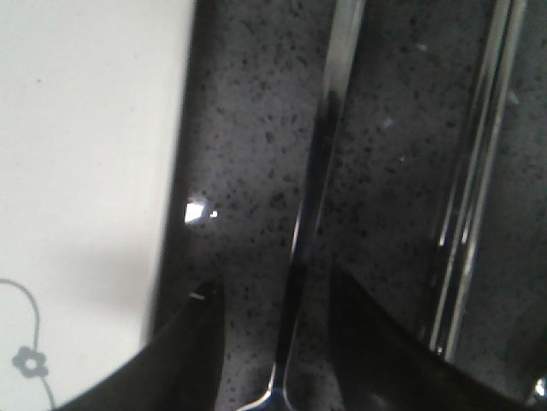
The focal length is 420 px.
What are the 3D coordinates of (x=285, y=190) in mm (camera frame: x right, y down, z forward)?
(5, -2, 135)

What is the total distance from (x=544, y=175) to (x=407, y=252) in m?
0.05

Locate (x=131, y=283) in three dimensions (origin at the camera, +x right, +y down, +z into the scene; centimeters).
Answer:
(-4.5, 2.8, 13.6)

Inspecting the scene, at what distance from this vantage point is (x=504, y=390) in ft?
0.47

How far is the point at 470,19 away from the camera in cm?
12.8

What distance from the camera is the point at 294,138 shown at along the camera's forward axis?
13.2 centimetres

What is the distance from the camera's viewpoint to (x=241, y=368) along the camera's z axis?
143 millimetres

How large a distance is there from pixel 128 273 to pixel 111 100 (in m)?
0.05

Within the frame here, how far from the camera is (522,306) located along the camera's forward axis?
0.460 ft

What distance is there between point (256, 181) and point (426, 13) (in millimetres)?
72

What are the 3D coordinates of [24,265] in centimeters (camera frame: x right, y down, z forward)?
(-7.9, 2.2, 13.6)

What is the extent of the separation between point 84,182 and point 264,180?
0.185 ft

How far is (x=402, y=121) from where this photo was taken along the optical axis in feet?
0.43

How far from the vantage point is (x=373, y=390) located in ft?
0.22

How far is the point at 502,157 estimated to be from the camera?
0.13 meters

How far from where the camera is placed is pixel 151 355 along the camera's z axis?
78mm

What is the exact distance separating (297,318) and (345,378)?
5.1 cm

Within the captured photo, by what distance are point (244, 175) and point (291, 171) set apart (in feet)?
0.05
